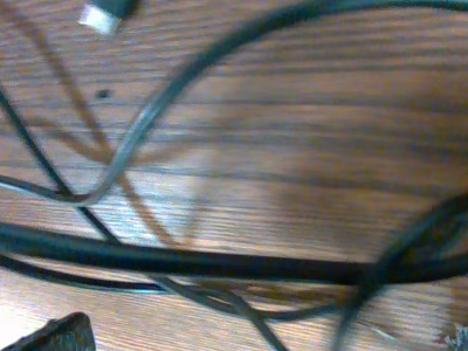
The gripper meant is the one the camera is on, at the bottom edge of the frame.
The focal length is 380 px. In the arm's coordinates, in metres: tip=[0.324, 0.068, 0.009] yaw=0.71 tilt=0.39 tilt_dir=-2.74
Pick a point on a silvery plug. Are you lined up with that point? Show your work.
Silvery plug: at (108, 11)
Where the gripper would land: (301, 296)
Offset right in the image ≈ -0.056 m
Offset up in the image ≈ 0.079 m
Image right, in the arm's axes = (cos(yaw), sin(yaw)) = (cos(0.71), sin(0.71)) = (0.758, 0.652)
Image up, in the arm's axes = (-sin(yaw), cos(yaw)) = (-0.652, 0.758)
Move = offset right · image right + offset up · image up = -0.056 · (0.758, 0.652) + 0.079 · (-0.652, 0.758) = (-0.094, 0.023) m
Goal = tip + move = (0.324, 0.068) + (-0.094, 0.023) = (0.230, 0.091) m
Distance to move = √((-0.094)² + 0.023²) = 0.097 m
Lined up (within 0.02 m)? 0.097 ≥ 0.02, so no
